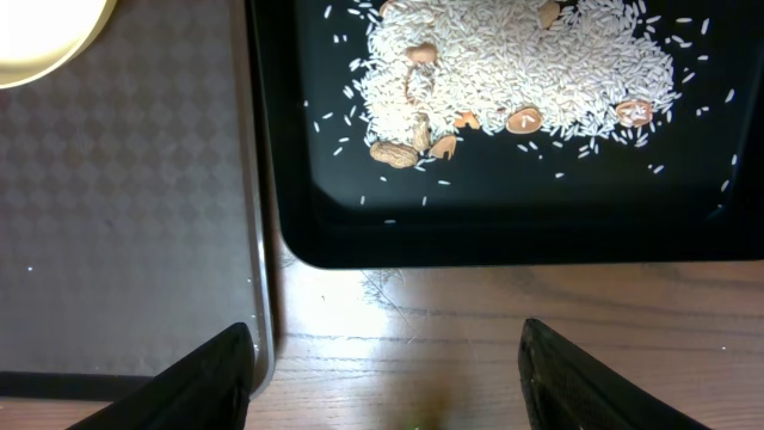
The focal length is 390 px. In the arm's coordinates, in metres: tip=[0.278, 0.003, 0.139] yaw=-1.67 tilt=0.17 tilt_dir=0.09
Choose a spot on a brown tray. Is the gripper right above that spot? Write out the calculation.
Brown tray: pixel (134, 274)
Spot straight below the gripper: (387, 206)
Offset right in the picture ≈ -0.171 m
Offset up in the picture ≈ -0.050 m
Picture right, in the arm's axes = (cos(yaw), sin(yaw)) = (cos(-1.67), sin(-1.67)) = (-0.099, -0.995)
Picture up, in the arm's axes = (-sin(yaw), cos(yaw)) = (0.995, -0.099)
Move = offset right × picture right + offset up × picture up = -0.171 × (-0.099, -0.995) + (-0.050) × (0.995, -0.099) = (-0.033, 0.175) m
Goal = tip + move = (0.278, 0.003) + (-0.033, 0.175) = (0.245, 0.178) m
Distance to move = √((-0.033)² + 0.175²) = 0.178 m
Lined up (within 0.02 m)? 0.178 ≥ 0.02, so no
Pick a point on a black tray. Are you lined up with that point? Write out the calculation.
Black tray: pixel (614, 214)
Spot straight below the gripper: (387, 206)
Offset right in the picture ≈ 0.138 m
Offset up in the picture ≈ -0.002 m
Picture right, in the arm's axes = (cos(yaw), sin(yaw)) = (cos(-1.67), sin(-1.67)) = (-0.099, -0.995)
Picture up, in the arm's axes = (-sin(yaw), cos(yaw)) = (0.995, -0.099)
Move = offset right × picture right + offset up × picture up = 0.138 × (-0.099, -0.995) + (-0.002) × (0.995, -0.099) = (-0.016, -0.137) m
Goal = tip + move = (0.278, 0.003) + (-0.016, -0.137) = (0.262, -0.134) m
Distance to move = √((-0.016)² + (-0.137)²) = 0.138 m
Lined up (within 0.02 m)? 0.138 ≥ 0.02, so no
